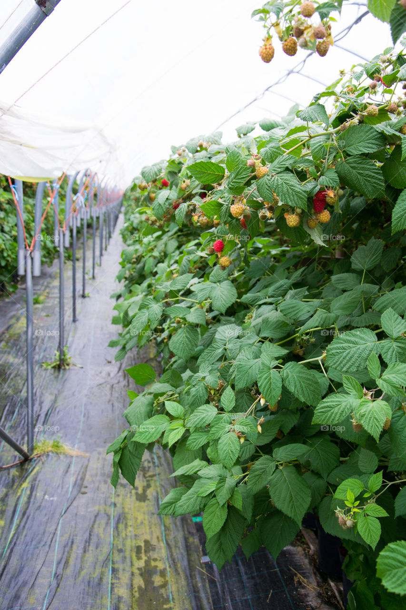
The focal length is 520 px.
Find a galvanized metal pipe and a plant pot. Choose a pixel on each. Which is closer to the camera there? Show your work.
Galvanized metal pipe: at (29, 352), depth ≈ 221.5 cm
Plant pot: at (329, 553), depth ≈ 160.5 cm
Compare the depths: 160.5 < 221.5
Closer: plant pot
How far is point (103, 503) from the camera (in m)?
1.98
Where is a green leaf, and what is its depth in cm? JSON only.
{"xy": [226, 538], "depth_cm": 109.3}
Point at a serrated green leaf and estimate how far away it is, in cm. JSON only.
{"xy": [290, 493], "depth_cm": 104.8}
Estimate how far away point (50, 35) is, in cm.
146.5
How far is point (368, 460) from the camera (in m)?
1.00
